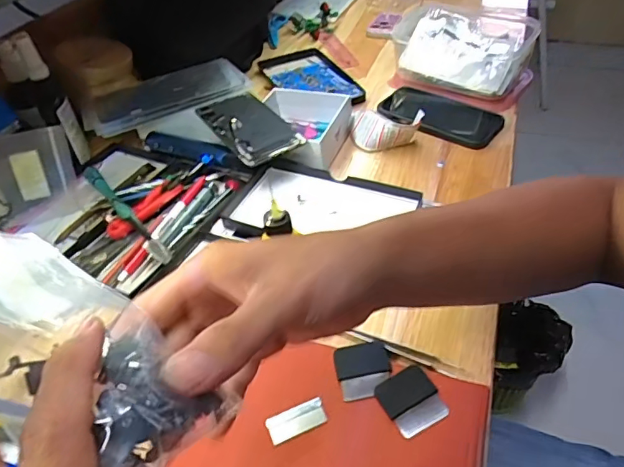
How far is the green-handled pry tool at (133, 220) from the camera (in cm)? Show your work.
Edge pixels: (85, 169), (168, 262)
Real size parallel to the image plane ≈ 12.4 cm
Size in pixels = √((168 − 85)² + (262 − 169)²) = 125 px
Focal length ≈ 500 px
Depth = focal length × real size / size in pixels = 500 × 12.4 / 125 = 49.6 cm
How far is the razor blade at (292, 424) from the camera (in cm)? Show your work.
Edge pixels: (269, 434), (324, 409)
Real size parallel to the image plane ≈ 4.2 cm
Size in pixels = √((324 − 269)² + (434 − 409)²) = 60 px
Depth = focal length × real size / size in pixels = 500 × 4.2 / 60 = 35.0 cm
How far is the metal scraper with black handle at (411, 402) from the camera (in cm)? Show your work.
Edge pixels: (395, 374), (428, 428)
Real size parallel to the image plane ≈ 4.4 cm
Size in pixels = √((428 − 395)² + (428 − 374)²) = 63 px
Depth = focal length × real size / size in pixels = 500 × 4.4 / 63 = 34.9 cm
